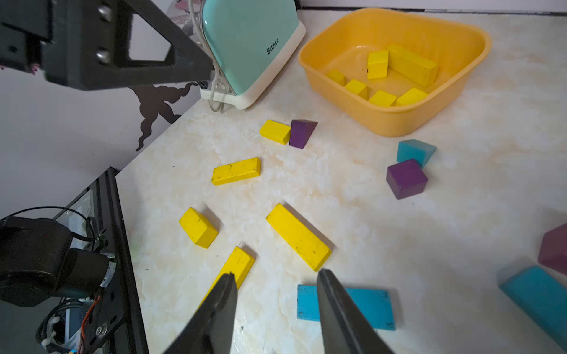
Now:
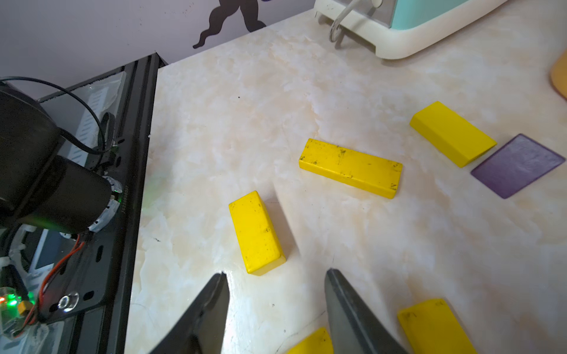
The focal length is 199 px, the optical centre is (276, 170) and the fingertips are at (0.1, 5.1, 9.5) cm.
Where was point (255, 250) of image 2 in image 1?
[195, 231]
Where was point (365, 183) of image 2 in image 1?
[243, 174]
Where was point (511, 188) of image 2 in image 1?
[303, 142]
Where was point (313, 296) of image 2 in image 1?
[234, 239]
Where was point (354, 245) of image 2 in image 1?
[248, 205]
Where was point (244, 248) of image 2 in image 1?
[190, 234]
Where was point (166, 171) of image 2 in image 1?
[141, 231]
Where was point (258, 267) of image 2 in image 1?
[198, 237]
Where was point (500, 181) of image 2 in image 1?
[297, 141]
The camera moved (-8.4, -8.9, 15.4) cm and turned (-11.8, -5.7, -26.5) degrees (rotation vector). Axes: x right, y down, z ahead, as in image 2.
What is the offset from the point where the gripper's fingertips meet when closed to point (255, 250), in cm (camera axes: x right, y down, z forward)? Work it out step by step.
In image 1: (195, 231)
Lens distortion: small
Corrected for the turn = (195, 231) rotated by (11.8, 5.7, 26.5) degrees = (210, 153)
Shift in y = 153 - 250 = -97 px
Pixels from centre = 153 - 170 = -17 px
Depth = (focal length * move down - pixels from centre * move ahead) / shift = (199 * (-8.9) - (-17) * 15.4) / (-97) = (-1771.1 - (-261.8)) / (-97) = -1509.3 / (-97) = 15.6 cm
Right of the camera ≈ -1.6 cm
Down from the camera ≈ 5.9 cm
Offset = (right, down, depth) - fingertips = (-1.6, 5.9, 15.6) - (0.1, 5.1, 9.5) = (-1.7, 0.8, 6.1) cm
Would closing now pinch that exact spot? no
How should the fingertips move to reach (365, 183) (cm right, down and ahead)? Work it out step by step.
In image 1: (243, 174)
Lens distortion: small
Corrected for the turn = (243, 174) rotated by (11.8, 5.7, 26.5) degrees = (273, 123)
Shift in x = 273 - 365 = -92 px
Pixels from centre = 273 - 276 = -3 px
Depth = (focal length * move right - pixels from centre * move ahead) / shift = (199 * (-8.4) - (-3) * 15.4) / (-92) = (-1671.6 - (-46.2)) / (-92) = -1625.4 / (-92) = 17.7 cm
Right of the camera = (x - centre x) * depth / focal length = (365 - 276) * 17.7 / 199 = 7.9 cm
Down from the camera = (y - centre y) * depth / focal length = (183 - 170) * 17.7 / 199 = 1.2 cm
Offset = (right, down, depth) - fingertips = (7.9, 1.2, 17.7) - (0.1, 5.1, 9.5) = (7.8, -3.9, 8.2) cm
Would closing now pinch that exact spot? no
